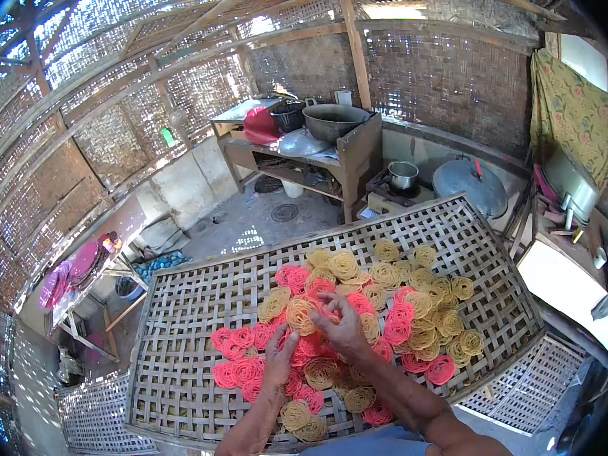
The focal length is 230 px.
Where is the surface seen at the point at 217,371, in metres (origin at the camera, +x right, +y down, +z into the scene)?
(-0.198, 0.339, 0.446)

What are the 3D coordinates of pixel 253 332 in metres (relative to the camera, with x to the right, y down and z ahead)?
(-0.120, 0.254, 0.520)

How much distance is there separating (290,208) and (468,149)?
1577 millimetres

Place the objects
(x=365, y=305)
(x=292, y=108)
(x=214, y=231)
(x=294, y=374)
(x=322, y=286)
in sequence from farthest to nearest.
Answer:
(x=214, y=231) > (x=292, y=108) > (x=322, y=286) > (x=365, y=305) > (x=294, y=374)

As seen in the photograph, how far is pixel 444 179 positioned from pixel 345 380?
0.971 metres

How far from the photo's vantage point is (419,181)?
124.6cm

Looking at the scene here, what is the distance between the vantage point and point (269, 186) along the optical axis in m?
2.361

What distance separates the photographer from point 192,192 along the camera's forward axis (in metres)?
2.082

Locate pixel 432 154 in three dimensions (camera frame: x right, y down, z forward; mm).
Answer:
(856, -475, 1316)

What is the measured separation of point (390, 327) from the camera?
46.8cm

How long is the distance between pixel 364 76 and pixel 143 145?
1.854 m

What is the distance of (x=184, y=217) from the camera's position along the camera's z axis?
212.7 cm

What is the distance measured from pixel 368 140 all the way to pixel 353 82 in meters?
0.515

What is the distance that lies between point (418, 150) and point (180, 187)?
2059 mm

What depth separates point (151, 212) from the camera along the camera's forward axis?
1801 mm

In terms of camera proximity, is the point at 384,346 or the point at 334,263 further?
the point at 334,263

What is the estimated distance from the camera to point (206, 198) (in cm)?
221.9

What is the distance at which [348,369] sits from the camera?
0.415 m

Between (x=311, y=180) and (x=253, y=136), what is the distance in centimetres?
54.1

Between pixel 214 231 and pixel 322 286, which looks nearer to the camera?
pixel 322 286

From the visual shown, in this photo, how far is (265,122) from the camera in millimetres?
1621

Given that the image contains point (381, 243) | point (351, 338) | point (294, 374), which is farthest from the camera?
point (381, 243)

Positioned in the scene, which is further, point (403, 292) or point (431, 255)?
point (431, 255)
